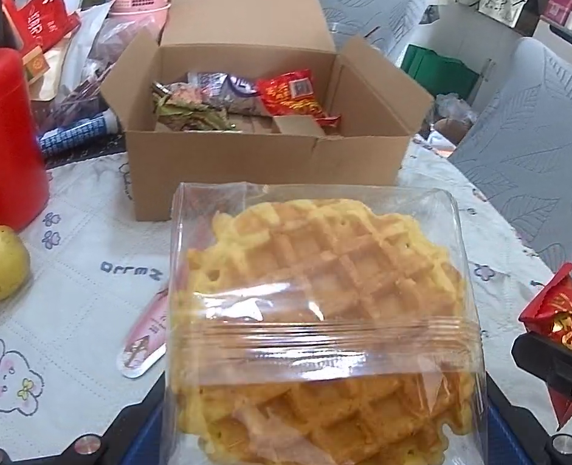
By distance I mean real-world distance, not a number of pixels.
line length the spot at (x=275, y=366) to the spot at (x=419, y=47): 240.3 cm.
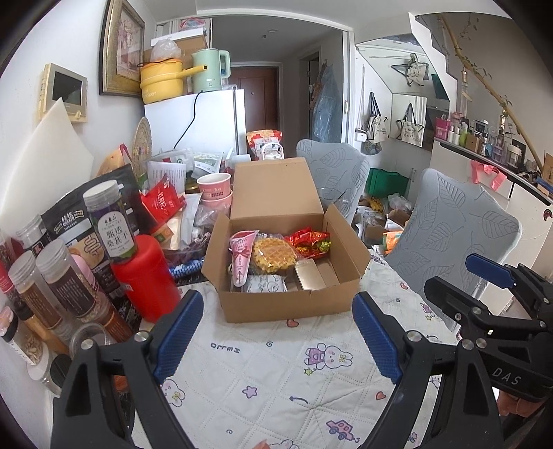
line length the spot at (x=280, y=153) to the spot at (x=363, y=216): 122.7 cm.
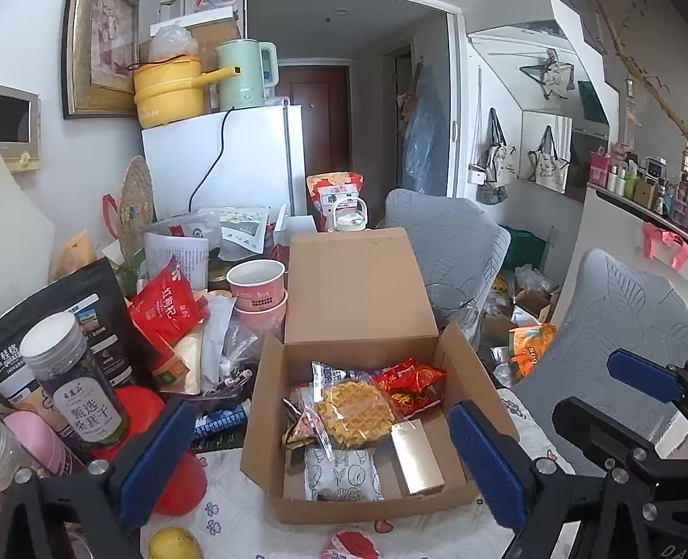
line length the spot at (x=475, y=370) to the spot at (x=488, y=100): 201.2 cm.
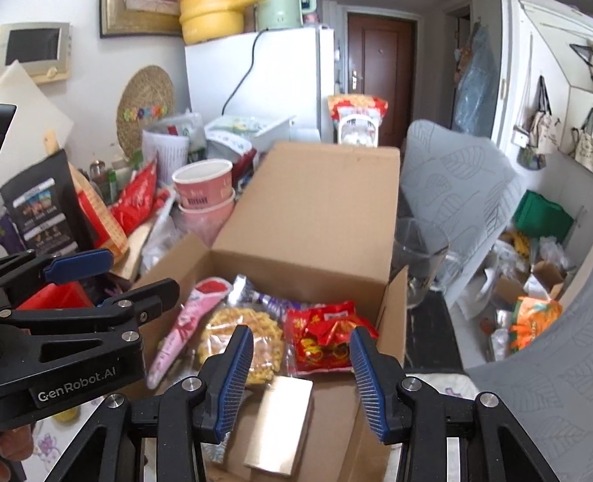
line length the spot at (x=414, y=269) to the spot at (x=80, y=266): 34.3 cm.
